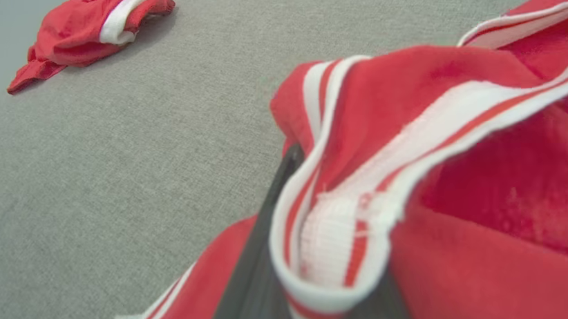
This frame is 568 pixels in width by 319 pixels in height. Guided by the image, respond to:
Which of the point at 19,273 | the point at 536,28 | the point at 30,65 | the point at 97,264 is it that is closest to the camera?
the point at 536,28

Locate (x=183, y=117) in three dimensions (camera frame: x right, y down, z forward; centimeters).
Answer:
(-7.1, -3.0, 24.3)

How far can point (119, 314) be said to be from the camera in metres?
0.174

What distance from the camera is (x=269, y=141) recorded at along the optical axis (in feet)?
0.661

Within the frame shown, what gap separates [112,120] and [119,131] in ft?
0.065

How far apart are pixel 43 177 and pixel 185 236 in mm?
150

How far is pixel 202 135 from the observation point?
0.735 feet

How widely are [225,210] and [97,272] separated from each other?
0.078 meters

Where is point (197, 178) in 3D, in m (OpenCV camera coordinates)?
(-0.050, 0.011, 0.204)

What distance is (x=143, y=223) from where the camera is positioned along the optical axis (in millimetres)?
199

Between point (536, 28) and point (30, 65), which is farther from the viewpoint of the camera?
point (30, 65)

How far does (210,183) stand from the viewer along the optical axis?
198mm

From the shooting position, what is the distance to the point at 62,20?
0.341 metres

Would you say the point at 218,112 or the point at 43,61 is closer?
the point at 218,112

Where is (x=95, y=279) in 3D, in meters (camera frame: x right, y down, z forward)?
(-0.099, 0.063, 0.190)

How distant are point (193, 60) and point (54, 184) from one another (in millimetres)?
139

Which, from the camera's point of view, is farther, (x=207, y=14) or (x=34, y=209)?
(x=207, y=14)

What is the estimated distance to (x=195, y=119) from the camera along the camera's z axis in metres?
0.236

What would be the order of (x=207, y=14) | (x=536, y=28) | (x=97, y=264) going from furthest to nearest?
(x=207, y=14) → (x=97, y=264) → (x=536, y=28)

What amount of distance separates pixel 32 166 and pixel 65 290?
0.129 m

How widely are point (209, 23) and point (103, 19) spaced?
0.094m

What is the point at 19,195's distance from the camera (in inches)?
10.21

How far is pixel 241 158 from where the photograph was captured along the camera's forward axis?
0.661 ft
